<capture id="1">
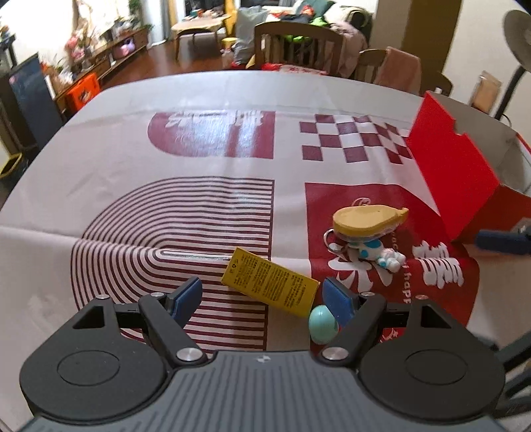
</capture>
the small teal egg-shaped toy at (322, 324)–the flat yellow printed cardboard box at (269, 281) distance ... 51 mm
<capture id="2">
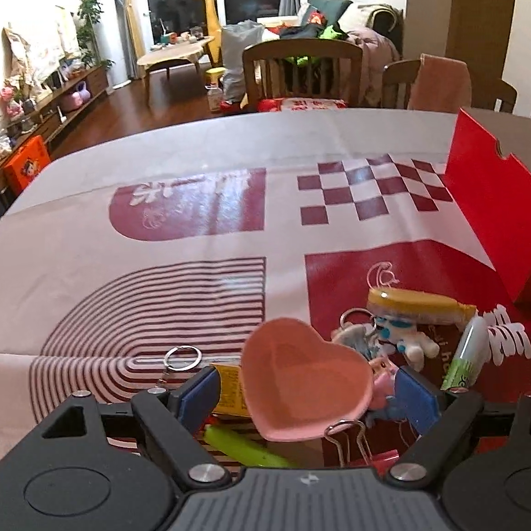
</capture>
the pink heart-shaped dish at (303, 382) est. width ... 70 mm
